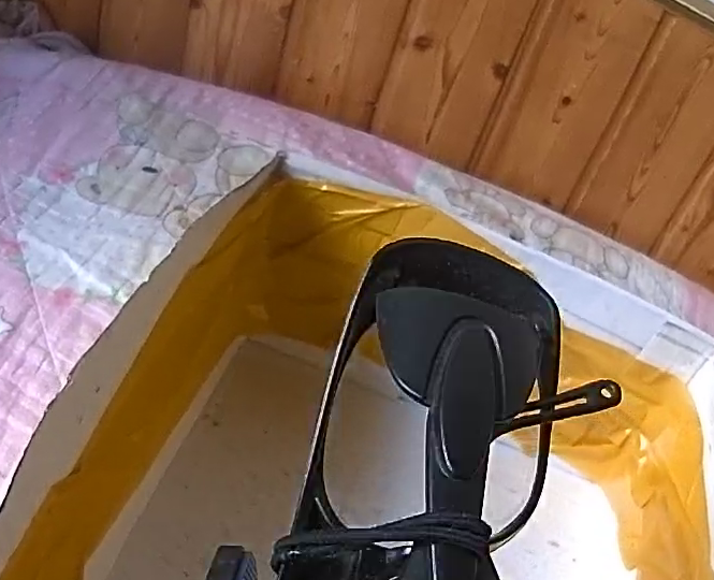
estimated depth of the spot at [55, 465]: 17.4 centimeters.
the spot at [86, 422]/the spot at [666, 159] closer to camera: The spot at [86, 422].
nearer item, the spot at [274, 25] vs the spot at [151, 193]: The spot at [151, 193].
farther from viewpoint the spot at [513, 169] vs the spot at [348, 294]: The spot at [513, 169].
